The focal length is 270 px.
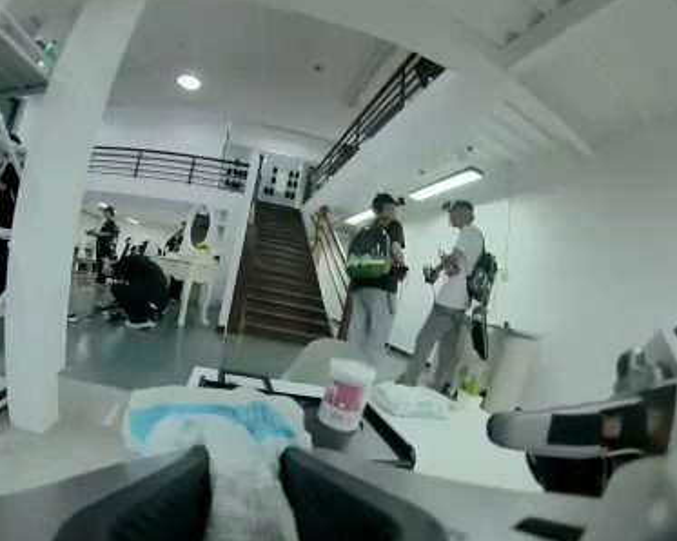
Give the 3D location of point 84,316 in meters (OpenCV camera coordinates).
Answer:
(-2.455, 0.388, 1.901)

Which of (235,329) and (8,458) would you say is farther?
(235,329)

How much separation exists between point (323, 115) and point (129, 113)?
5.319m

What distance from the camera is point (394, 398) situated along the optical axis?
586 millimetres

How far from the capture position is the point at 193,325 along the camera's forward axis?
2.762m

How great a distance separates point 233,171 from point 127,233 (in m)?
3.493

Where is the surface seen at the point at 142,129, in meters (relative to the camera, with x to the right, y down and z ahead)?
(-4.909, -4.092, 5.867)

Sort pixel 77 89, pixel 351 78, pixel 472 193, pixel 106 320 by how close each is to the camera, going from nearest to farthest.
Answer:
pixel 77 89, pixel 106 320, pixel 472 193, pixel 351 78

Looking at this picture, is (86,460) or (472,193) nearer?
(86,460)

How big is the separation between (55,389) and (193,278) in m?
2.012

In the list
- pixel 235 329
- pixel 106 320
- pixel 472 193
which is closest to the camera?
pixel 106 320

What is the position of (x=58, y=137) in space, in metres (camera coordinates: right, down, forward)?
(-1.206, -0.707, 0.801)

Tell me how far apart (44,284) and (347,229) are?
5.120m

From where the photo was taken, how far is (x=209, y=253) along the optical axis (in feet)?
10.259

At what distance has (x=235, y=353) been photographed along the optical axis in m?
2.238

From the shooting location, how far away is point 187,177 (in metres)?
6.428

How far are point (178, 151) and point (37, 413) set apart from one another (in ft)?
24.704

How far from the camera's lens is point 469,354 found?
285.0 cm

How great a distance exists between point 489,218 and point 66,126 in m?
4.057

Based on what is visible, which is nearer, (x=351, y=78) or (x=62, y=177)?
(x=62, y=177)

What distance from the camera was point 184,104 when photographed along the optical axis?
20.345 feet

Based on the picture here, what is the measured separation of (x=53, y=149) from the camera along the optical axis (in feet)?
2.584

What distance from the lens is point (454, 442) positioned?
1.624ft
